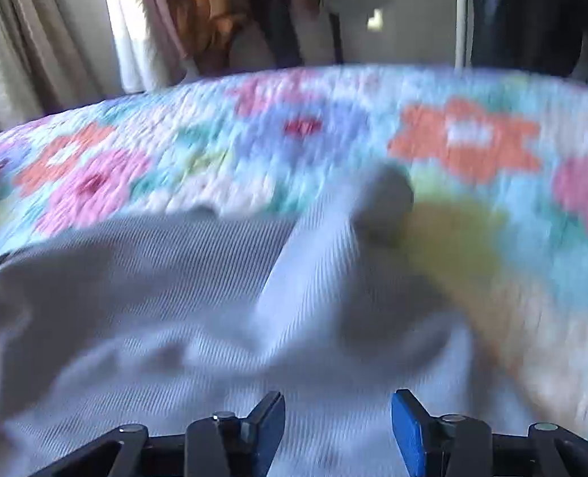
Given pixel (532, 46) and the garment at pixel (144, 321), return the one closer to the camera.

garment at pixel (144, 321)

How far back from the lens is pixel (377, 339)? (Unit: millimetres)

213

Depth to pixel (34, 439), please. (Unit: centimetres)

23.9

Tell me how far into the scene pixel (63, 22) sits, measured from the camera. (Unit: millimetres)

1126

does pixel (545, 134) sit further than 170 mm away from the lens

Yep.

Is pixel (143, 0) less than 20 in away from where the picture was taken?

Nope.

